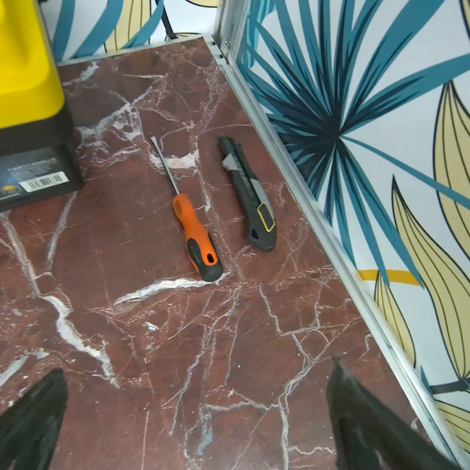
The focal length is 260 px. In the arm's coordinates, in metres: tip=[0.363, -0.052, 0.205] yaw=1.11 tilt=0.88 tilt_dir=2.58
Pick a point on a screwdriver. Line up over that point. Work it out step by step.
Screwdriver: pixel (192, 228)
Where the gripper would land: (175, 364)
Offset right in the image ≈ 0.012 m
Offset up in the image ≈ 0.128 m
Image right, in the arm's axes = (cos(yaw), sin(yaw)) = (cos(1.11), sin(1.11)) = (0.445, 0.896)
Image up, in the arm's axes = (-sin(yaw), cos(yaw)) = (-0.896, 0.445)
Move = offset right × image right + offset up × image up = 0.012 × (0.445, 0.896) + 0.128 × (-0.896, 0.445) = (-0.109, 0.068) m
Goal = tip + move = (0.363, -0.052) + (-0.109, 0.068) = (0.254, 0.016) m
Length of the move = √((-0.109)² + 0.068²) = 0.128 m
Lined up already (within 0.02 m)? 0.128 ≥ 0.02, so no
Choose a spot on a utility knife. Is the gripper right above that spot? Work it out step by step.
Utility knife: pixel (250, 194)
Where the gripper would land: (175, 364)
Offset right in the image ≈ 0.086 m
Offset up in the image ≈ 0.180 m
Image right, in the arm's axes = (cos(yaw), sin(yaw)) = (cos(1.11), sin(1.11)) = (0.445, 0.896)
Image up, in the arm's axes = (-sin(yaw), cos(yaw)) = (-0.896, 0.445)
Move = offset right × image right + offset up × image up = 0.086 × (0.445, 0.896) + 0.180 × (-0.896, 0.445) = (-0.123, 0.157) m
Goal = tip + move = (0.363, -0.052) + (-0.123, 0.157) = (0.240, 0.105) m
Length of the move = √((-0.123)² + 0.157²) = 0.199 m
Lined up (within 0.02 m)? 0.199 ≥ 0.02, so no
